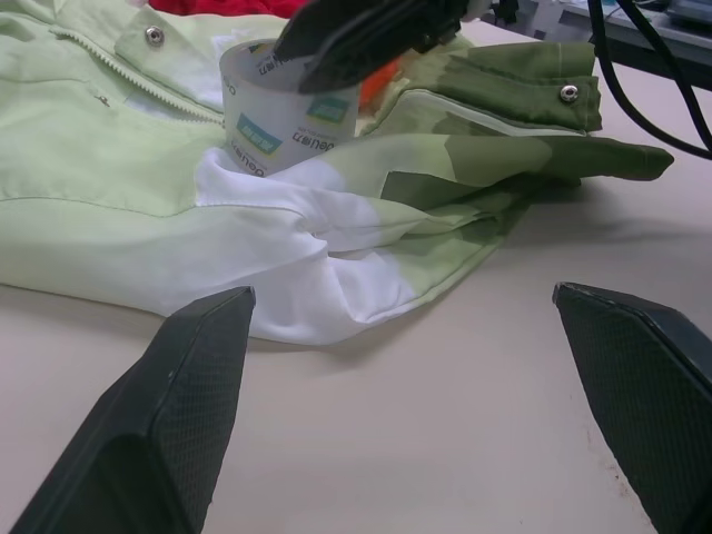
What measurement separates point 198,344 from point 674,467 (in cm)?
7.5

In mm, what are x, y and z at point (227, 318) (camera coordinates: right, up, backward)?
(-24, -10, -83)

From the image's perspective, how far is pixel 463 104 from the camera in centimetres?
29.6

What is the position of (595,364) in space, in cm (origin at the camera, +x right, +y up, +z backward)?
(4.7, -1.9, -8.6)

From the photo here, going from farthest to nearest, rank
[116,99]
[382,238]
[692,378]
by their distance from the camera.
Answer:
1. [116,99]
2. [382,238]
3. [692,378]

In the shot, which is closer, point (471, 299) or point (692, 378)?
point (692, 378)

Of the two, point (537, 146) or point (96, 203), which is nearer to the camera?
point (96, 203)

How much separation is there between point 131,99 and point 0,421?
0.22 meters

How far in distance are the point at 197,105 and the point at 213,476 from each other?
0.27 meters

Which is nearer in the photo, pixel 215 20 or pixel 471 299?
pixel 471 299

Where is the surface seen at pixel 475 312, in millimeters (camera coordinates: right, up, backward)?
(55, -20, -202)

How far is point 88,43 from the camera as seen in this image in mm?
287

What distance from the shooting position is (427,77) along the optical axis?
0.32m

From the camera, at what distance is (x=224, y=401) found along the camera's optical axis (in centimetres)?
7.9

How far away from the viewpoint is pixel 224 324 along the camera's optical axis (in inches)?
3.19

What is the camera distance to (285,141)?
0.22 m

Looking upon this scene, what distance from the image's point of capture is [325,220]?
187mm

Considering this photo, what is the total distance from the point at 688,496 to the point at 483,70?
326 millimetres

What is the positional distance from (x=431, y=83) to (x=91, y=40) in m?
0.23

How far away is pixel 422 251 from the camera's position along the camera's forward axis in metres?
0.22

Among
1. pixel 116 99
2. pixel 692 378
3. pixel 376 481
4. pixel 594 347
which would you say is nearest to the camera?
pixel 692 378

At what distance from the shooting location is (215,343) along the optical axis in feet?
0.25

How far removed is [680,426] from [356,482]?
0.10 metres
